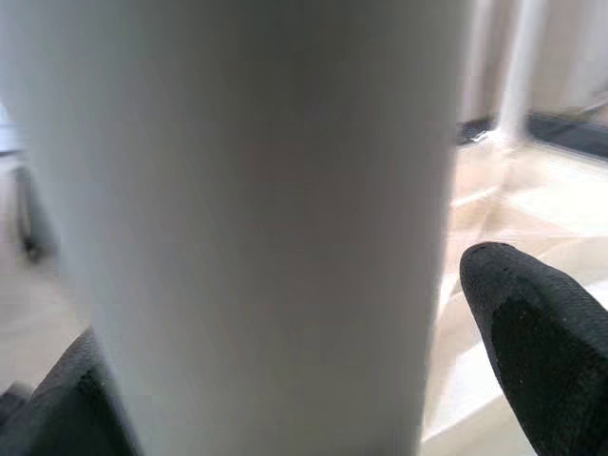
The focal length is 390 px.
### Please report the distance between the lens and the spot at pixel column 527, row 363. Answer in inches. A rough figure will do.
3 in

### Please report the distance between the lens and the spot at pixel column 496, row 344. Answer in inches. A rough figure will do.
3 in

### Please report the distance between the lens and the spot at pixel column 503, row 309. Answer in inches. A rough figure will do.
3 in

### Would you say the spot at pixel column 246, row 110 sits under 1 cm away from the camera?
No

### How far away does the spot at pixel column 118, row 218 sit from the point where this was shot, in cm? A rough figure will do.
4 cm

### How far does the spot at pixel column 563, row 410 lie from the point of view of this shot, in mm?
61 mm

